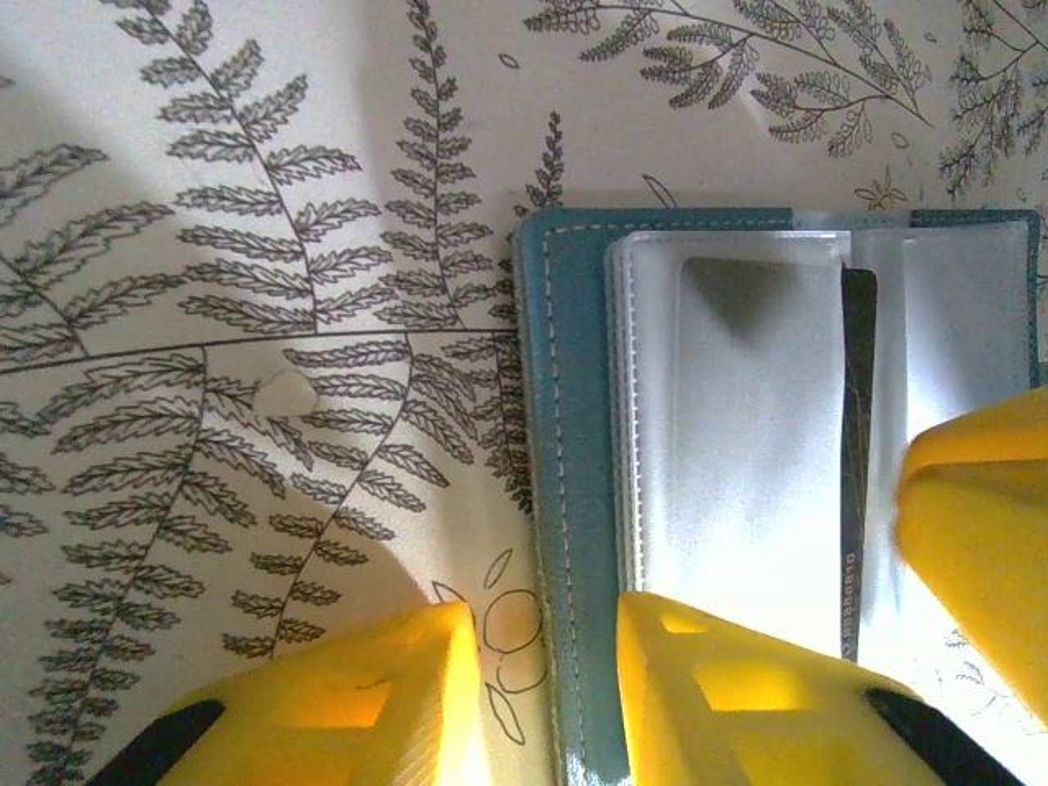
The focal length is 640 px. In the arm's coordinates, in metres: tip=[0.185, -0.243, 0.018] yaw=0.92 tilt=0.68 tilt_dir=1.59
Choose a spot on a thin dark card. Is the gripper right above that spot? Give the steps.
Thin dark card: at (857, 282)
Spot straight below the gripper: (519, 613)
Gap right in the picture ≈ 0.081 m
Gap up in the picture ≈ 0.055 m
Picture right, in the arm's axes = (cos(yaw), sin(yaw)) = (cos(0.92), sin(0.92)) = (0.606, 0.796)
Picture up, in the arm's axes = (-sin(yaw), cos(yaw)) = (-0.796, 0.606)
Move = gap right · picture right + gap up · picture up = 0.081 · (0.606, 0.796) + 0.055 · (-0.796, 0.606) = (0.005, 0.098) m
Goal = tip + move = (0.185, -0.243) + (0.005, 0.098) = (0.190, -0.145) m
Distance to move = √(0.005² + 0.098²) = 0.098 m
Lined up (within 0.02 m)? 0.098 ≥ 0.02, so no
